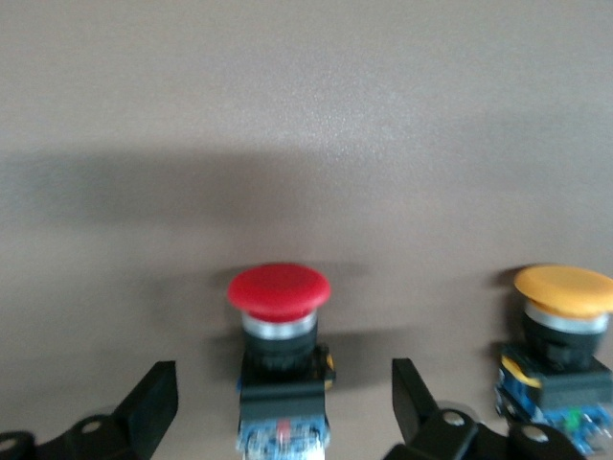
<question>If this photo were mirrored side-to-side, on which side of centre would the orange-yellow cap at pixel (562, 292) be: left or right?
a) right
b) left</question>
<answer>b</answer>
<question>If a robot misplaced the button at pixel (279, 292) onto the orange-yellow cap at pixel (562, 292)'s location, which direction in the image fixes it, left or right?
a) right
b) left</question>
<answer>b</answer>
